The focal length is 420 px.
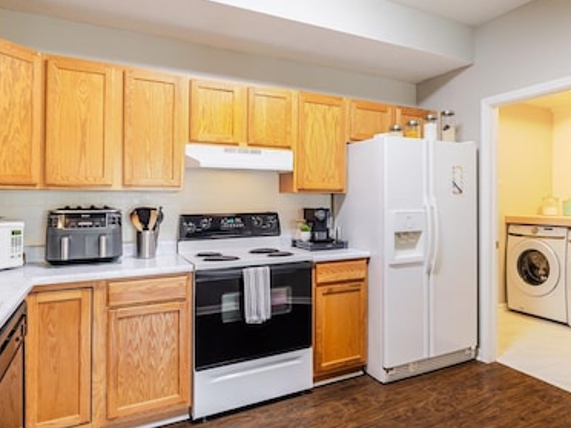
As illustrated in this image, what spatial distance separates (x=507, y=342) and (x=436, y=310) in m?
1.09

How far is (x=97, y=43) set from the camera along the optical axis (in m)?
2.95

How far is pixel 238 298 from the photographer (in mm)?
2650

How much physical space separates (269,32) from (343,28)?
0.50 metres

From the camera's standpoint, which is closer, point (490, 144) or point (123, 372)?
point (123, 372)

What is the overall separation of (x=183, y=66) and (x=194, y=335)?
1860 millimetres

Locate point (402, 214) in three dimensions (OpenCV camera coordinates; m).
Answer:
(0.84, 0.00, 2.91)

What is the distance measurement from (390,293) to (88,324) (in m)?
1.83

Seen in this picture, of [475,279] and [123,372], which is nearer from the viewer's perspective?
[123,372]

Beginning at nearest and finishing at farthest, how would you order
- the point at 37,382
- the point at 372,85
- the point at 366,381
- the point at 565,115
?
1. the point at 37,382
2. the point at 366,381
3. the point at 372,85
4. the point at 565,115

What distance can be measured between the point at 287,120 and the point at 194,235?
3.50 feet

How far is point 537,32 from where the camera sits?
269 centimetres

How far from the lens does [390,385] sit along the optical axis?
291 cm

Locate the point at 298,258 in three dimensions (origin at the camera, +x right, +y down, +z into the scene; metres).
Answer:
(0.10, 0.29, 2.84)

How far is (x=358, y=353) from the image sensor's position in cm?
306

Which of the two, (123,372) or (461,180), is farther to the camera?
(461,180)

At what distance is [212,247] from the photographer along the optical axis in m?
3.20

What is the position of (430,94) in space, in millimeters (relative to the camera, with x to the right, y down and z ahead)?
(1356, -1112, 3735)

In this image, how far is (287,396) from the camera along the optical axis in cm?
282

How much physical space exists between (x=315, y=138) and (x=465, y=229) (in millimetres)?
1370

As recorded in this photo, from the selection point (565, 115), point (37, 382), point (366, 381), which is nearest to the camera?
point (37, 382)

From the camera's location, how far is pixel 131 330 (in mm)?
2459

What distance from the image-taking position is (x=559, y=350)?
131 inches
